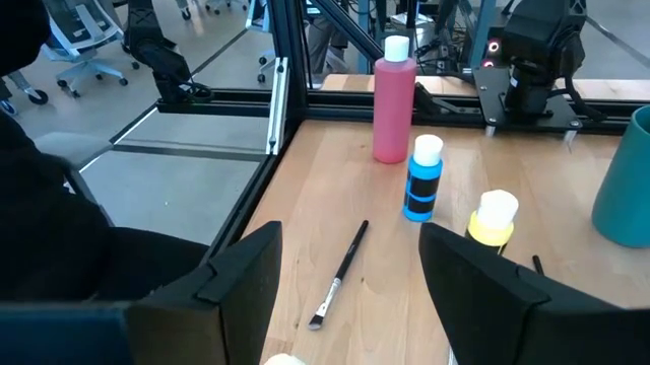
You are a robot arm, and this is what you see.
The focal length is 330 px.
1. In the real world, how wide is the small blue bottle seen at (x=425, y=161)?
0.033 meters
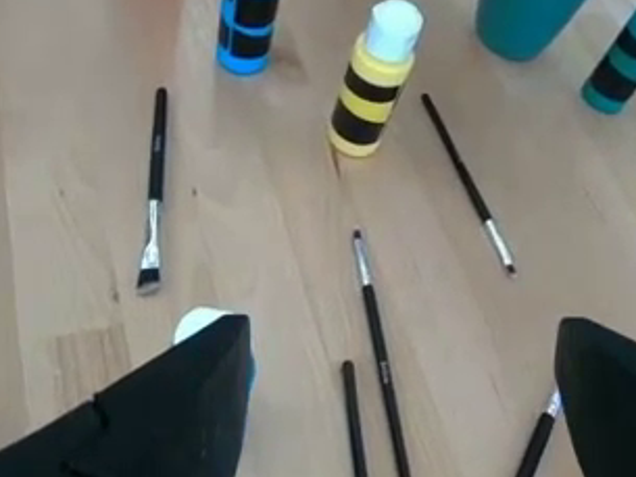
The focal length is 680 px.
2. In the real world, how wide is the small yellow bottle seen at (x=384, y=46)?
0.029 meters
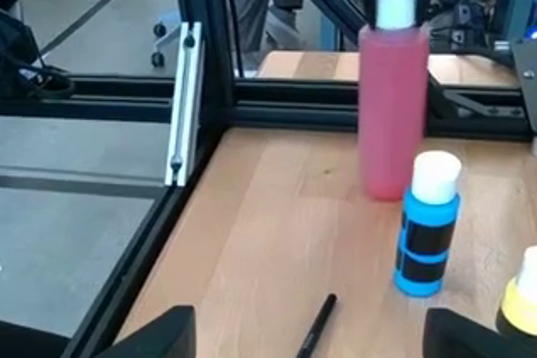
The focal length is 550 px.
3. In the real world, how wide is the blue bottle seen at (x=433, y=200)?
0.032 meters
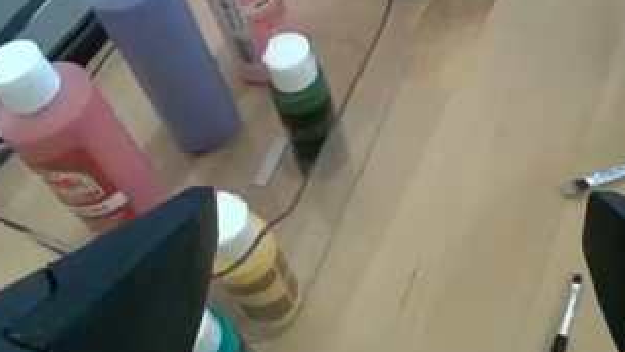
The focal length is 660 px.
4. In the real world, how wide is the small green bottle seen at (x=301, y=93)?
0.033 meters
